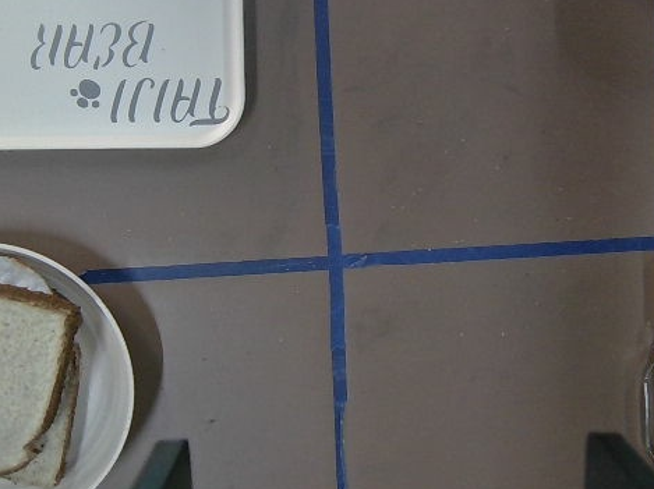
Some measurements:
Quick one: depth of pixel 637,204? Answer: Approximately 45.7 cm
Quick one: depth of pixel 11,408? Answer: Approximately 43.8 cm
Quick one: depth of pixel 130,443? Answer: Approximately 47.6 cm
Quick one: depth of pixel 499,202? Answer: Approximately 45.6 cm
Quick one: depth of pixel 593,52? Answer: Approximately 44.4 cm
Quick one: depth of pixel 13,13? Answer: Approximately 43.6 cm
